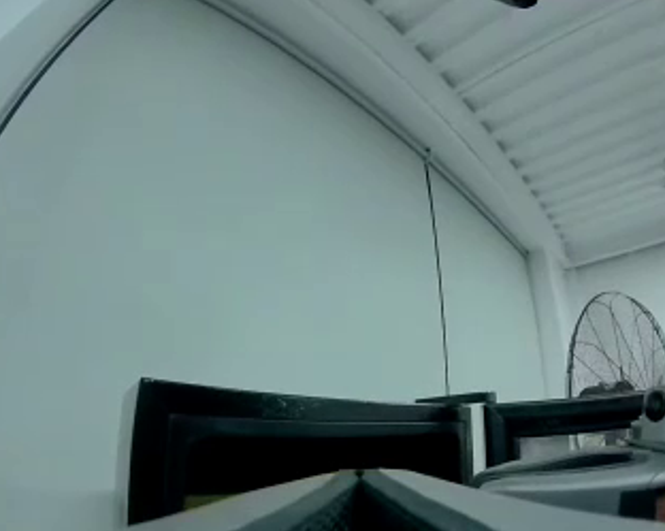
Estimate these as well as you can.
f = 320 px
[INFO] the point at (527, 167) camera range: 2.32 meters
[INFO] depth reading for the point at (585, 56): 1.48 meters
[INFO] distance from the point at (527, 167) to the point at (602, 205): 1.02 meters
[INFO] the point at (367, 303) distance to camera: 1.17 meters
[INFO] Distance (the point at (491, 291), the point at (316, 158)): 1.45 meters
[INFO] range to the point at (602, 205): 2.51 meters
